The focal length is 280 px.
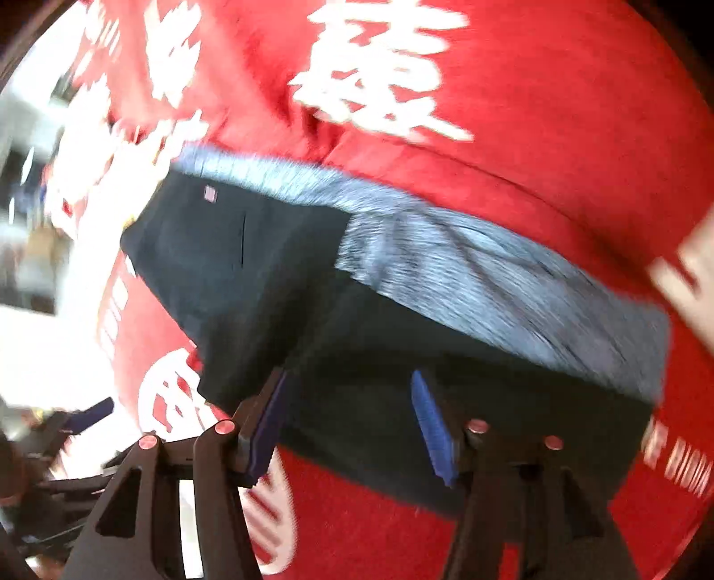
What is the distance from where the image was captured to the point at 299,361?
0.17m

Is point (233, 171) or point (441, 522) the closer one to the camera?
point (441, 522)

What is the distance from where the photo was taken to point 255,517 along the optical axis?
18.5 centimetres

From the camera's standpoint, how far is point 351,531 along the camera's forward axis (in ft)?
0.53

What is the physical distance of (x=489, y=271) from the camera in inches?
5.76

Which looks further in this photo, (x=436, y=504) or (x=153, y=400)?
(x=153, y=400)

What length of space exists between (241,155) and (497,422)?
321 millimetres

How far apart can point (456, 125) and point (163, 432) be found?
396 millimetres

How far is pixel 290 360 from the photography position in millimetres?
175

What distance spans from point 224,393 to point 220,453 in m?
0.14

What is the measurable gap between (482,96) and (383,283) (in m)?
0.13

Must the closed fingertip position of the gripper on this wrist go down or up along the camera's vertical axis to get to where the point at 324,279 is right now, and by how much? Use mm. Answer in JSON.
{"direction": "up", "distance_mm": 54}

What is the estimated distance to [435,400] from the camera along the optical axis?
9.1 centimetres

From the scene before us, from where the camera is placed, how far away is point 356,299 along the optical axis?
170 mm

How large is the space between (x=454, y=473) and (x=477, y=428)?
1.7 cm

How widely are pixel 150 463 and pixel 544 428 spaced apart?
17.9 centimetres

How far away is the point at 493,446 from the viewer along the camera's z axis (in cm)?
6.4

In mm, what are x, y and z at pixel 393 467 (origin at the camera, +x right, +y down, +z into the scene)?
(24, 92, 137)

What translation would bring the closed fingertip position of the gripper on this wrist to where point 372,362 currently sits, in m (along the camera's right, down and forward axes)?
(0.012, -0.004, 0.028)

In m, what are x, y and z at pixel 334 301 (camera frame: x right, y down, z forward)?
(-0.011, -0.003, 0.174)

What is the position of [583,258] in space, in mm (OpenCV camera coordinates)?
(158, -32, 135)

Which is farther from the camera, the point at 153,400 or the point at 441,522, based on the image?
the point at 153,400

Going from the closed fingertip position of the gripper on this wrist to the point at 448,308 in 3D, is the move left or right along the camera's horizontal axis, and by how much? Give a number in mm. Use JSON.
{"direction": "right", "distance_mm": 54}

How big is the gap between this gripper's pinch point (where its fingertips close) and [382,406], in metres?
0.03

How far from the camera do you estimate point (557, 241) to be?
0.14 m
